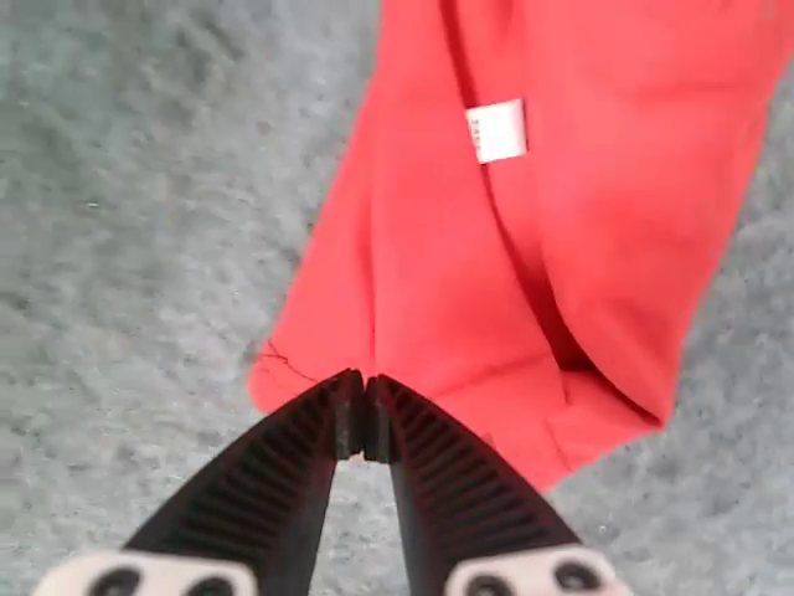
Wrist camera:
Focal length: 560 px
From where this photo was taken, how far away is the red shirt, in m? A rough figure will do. About 0.18 m.
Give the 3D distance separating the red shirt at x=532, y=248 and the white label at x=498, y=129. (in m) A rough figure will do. About 0.04 m.
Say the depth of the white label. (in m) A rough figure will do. About 0.17 m.
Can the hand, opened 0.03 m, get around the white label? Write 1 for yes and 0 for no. 1
